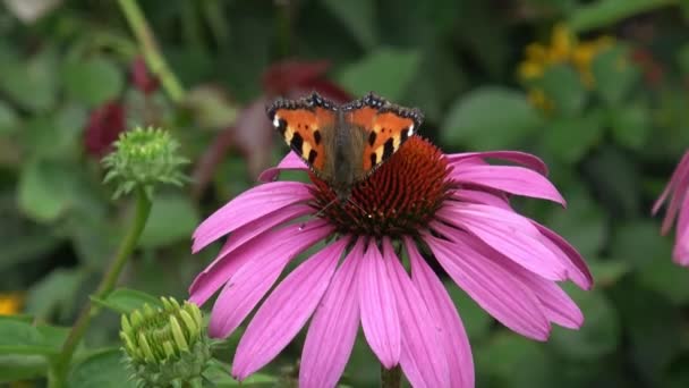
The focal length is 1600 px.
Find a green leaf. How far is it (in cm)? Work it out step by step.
Position in the image: (490, 119)
Endpoints: (442, 126), (537, 112)
Size in the image = √((537 - 442)² + (126 - 112)²) = 96 px
Physical size ≈ 4.3 cm
Distance from the camera = focal length × physical size / size in the image = 1600 × 4.3 / 96 = 71.7 cm
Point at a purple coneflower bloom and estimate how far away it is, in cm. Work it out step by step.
Position in the image: (678, 207)
Endpoints: (678, 263), (685, 153)
Size in the image = √((685 - 678)² + (263 - 153)²) = 110 px
Physical size ≈ 3.0 cm
Distance from the camera = focal length × physical size / size in the image = 1600 × 3.0 / 110 = 43.6 cm
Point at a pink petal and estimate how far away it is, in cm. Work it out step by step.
Position in the image: (286, 311)
Endpoints: (235, 376), (343, 238)
Size in the image = √((343 - 235)² + (376 - 238)²) = 175 px
Physical size ≈ 4.2 cm
Distance from the camera = focal length × physical size / size in the image = 1600 × 4.2 / 175 = 38.4 cm
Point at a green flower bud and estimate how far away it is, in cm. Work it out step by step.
Position in the image: (144, 161)
Endpoints: (107, 167), (186, 159)
Size in the image = √((186 - 107)² + (167 - 159)²) = 79 px
Physical size ≈ 2.2 cm
Distance from the camera = focal length × physical size / size in the image = 1600 × 2.2 / 79 = 44.6 cm
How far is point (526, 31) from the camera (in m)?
0.911
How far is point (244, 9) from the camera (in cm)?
78.7
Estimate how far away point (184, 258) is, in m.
0.633
